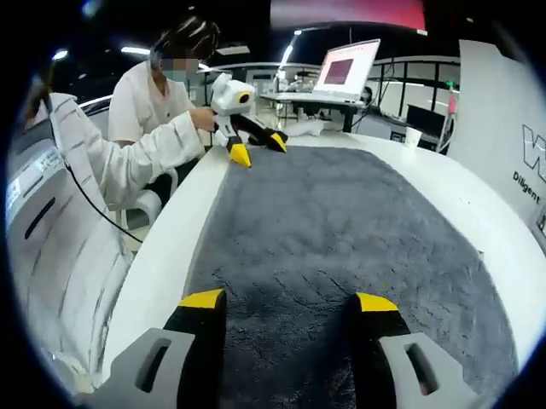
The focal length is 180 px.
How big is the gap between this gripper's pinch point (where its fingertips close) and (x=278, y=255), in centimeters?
3.3

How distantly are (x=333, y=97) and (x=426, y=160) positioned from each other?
39.2 cm

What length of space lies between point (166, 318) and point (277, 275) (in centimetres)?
9.5

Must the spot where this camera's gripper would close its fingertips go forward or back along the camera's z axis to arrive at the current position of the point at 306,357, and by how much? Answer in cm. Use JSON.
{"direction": "back", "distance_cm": 4.5}

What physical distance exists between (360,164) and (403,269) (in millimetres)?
251

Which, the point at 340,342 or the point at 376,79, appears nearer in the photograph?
the point at 340,342

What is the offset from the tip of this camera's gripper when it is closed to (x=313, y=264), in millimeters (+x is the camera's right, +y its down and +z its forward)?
(14, -12, 15)

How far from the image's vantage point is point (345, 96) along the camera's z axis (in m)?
0.46

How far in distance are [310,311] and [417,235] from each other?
0.16m

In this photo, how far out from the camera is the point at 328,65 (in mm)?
548

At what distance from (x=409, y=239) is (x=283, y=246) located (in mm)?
141

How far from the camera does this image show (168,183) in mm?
542

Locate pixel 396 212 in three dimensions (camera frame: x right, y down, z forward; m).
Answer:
(0.149, 0.000, 0.204)

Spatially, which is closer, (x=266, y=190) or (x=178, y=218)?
(x=178, y=218)

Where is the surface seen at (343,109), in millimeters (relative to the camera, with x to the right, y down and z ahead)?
(202, -344, 509)

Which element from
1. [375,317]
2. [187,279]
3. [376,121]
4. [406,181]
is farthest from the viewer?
[376,121]

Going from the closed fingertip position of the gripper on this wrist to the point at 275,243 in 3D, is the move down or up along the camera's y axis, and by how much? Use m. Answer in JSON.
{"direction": "up", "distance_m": 0.027}

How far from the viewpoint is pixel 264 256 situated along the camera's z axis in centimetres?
14.8

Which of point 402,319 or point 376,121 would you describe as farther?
point 376,121

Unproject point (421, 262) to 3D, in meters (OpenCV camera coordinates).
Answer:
(0.140, 0.051, 0.137)

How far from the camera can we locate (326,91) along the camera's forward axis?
565mm

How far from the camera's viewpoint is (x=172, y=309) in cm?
10.3

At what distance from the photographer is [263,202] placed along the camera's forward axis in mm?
213

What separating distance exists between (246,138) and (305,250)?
40.3cm

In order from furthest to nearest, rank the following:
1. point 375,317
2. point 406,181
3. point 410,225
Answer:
1. point 406,181
2. point 410,225
3. point 375,317

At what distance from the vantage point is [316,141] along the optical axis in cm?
46.2

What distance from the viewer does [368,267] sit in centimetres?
13.8
